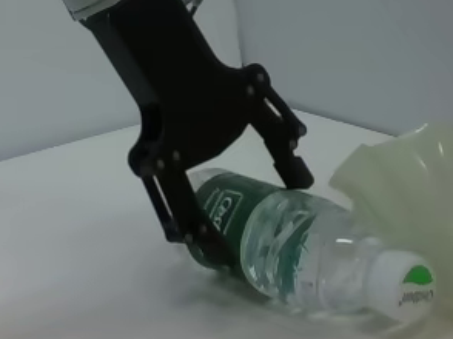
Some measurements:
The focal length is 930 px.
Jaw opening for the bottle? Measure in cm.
5.8 centimeters.
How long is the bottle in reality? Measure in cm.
12.9 centimeters.
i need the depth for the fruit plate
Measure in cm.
58.6 centimeters.
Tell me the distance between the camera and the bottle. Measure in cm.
48.2 centimeters.
